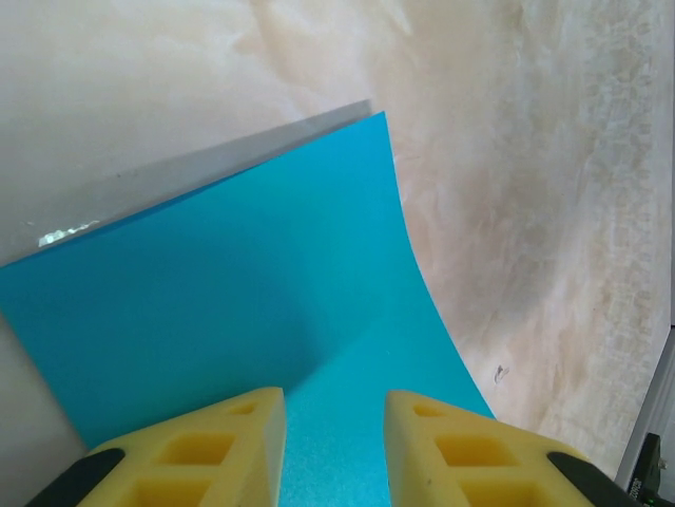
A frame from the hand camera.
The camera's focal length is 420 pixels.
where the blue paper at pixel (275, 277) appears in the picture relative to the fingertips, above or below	above
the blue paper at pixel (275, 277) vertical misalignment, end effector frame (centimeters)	up: 2.7
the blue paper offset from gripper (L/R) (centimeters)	left: 1.3
